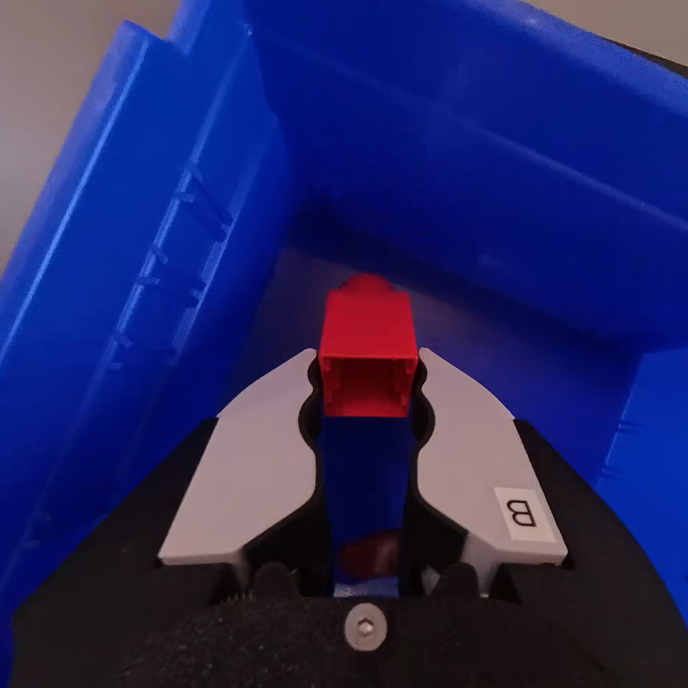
Work out how far the single red block seen at (368,328) is from the camera's viewpoint. Report lengths in cm. A rough figure will do.

12 centimeters.

Check if point (524,178) is closer to camera than point (477,428). (Y/N)

N.

From this vantage point, how far off is point (548,79)? Report lengths in cm. A rough figure will do.

8 centimeters.

Need the camera-distance difference: point (596,17) minus point (685,237). Report lengths in cm. A rough figure will do.

9 centimeters.

How far from the camera would you say point (565,51) is? Report lengths in cm. A rough figure will do.

8 centimeters.

